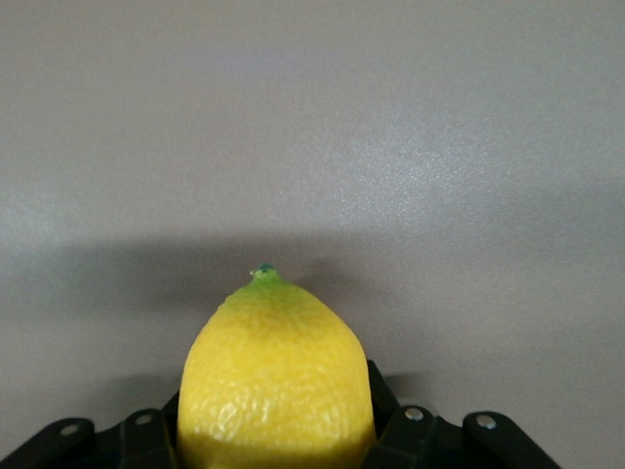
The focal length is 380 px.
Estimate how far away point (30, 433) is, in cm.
16.1
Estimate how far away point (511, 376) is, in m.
0.159
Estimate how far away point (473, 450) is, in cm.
10.2
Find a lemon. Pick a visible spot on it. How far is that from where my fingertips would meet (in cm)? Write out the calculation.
Where the fingertips would meet: pixel (290, 373), depth: about 16.4 cm
Lemon: pixel (276, 395), depth: about 9.8 cm
Ahead = object depth - fingertip depth = 9.8 - 16.4 = -6.6 cm
Right of the fingertips: about 0.1 cm
Down from the fingertips: about -1.8 cm
Distance = sqrt(ahead^2 + right^2 + down^2) = sqrt((-6.6)^2 + 0.1^2 + (-1.8)^2) = 6.8 cm
